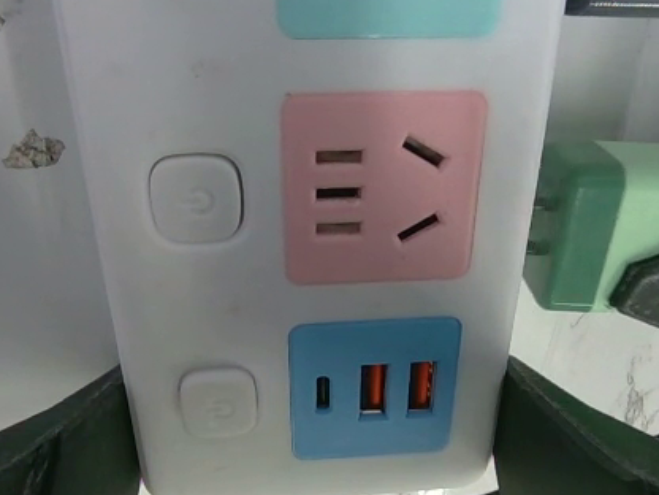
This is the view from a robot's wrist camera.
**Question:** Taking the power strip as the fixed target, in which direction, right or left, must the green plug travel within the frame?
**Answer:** Left.

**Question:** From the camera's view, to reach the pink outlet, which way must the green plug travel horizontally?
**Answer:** Left.

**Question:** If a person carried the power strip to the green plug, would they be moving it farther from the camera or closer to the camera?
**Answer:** Farther.

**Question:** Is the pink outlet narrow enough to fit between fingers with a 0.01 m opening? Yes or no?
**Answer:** No.

